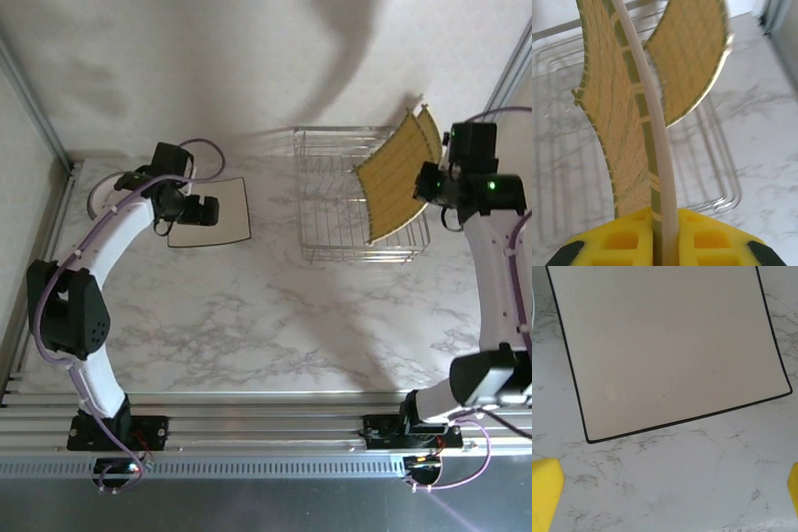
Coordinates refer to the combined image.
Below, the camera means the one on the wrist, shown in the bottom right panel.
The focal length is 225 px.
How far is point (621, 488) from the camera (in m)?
0.244
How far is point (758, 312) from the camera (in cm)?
25.5
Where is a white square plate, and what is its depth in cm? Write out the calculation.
Pixel: (669, 347)
Edge pixels: (568, 355), (767, 309)
Span in pixels = √((767 - 568)² + (355 - 309)²) = 204 px
True span ≈ 22.9 cm
Distance = focal length × true span / span in pixels = 225 × 22.9 / 204 = 25.3 cm
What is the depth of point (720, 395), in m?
0.251
